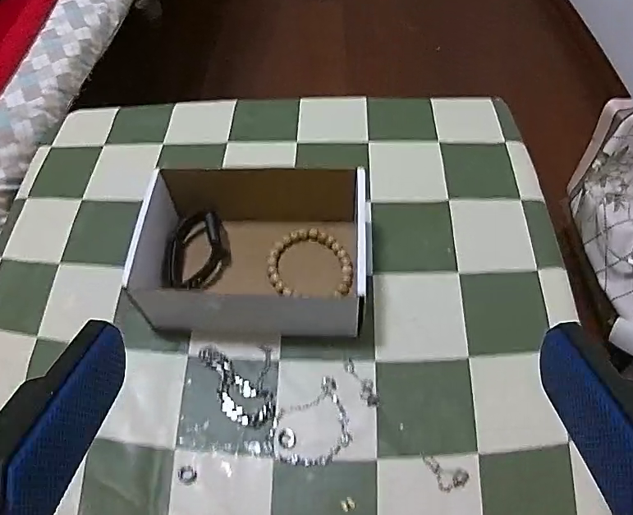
Quick one: the open cardboard box @ 245,310 or the checkered table @ 483,216, which is farther out from the camera? Answer: checkered table
Quick one: the surface at 446,118 or the surface at 58,40, which is farther out from the camera? Answer: surface at 58,40
Quick one: the surface at 401,246 or the surface at 541,89, which is farther out from the camera? Answer: surface at 541,89
Quick one: the surface at 607,76 or the surface at 373,177, which is farther out from the camera? Answer: surface at 607,76
